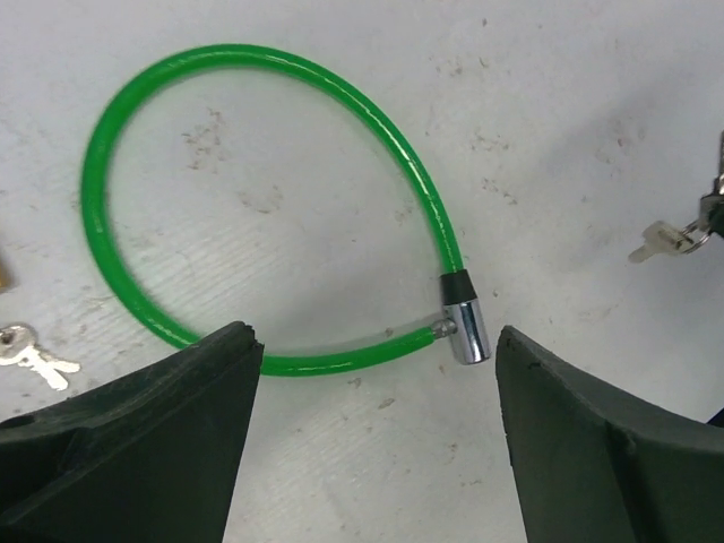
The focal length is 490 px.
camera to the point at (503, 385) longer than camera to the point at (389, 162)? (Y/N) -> N
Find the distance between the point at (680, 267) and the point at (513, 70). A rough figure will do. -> ~19 centimetres
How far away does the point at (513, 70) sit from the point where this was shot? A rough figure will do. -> ~33 centimetres
